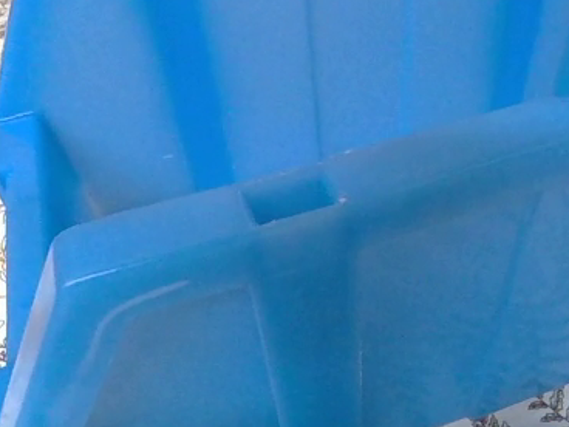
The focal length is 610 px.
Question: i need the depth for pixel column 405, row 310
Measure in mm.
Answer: About 115 millimetres.

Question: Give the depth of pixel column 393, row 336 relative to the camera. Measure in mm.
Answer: About 121 millimetres.

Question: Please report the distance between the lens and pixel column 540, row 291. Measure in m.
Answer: About 0.129 metres.

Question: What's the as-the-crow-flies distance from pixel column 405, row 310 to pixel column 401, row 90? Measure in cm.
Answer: About 14.9 centimetres.

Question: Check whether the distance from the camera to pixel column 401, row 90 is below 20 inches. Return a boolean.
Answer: True

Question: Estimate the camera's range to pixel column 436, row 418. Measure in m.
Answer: About 0.165 metres.

